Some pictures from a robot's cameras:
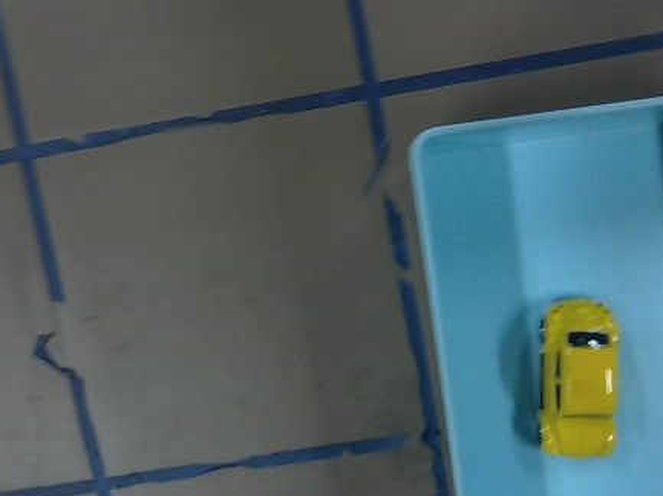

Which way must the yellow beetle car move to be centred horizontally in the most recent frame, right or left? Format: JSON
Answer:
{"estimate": "left"}
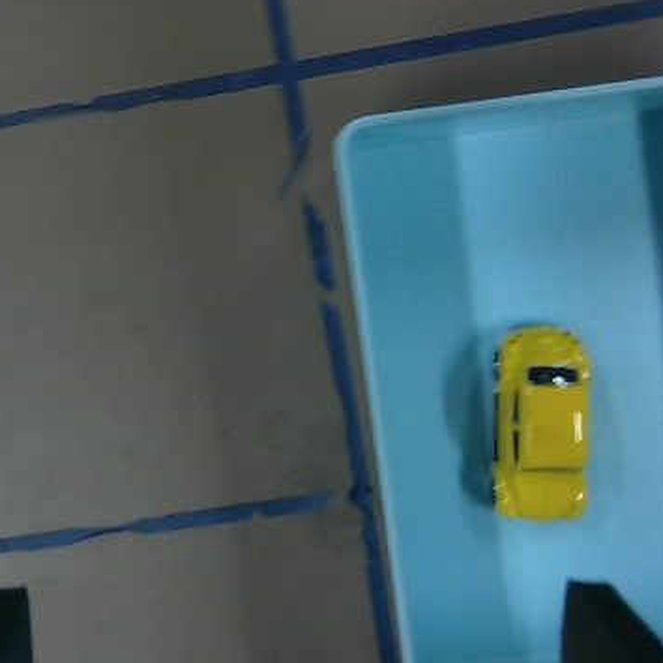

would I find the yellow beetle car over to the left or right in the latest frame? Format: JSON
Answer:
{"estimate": "right"}
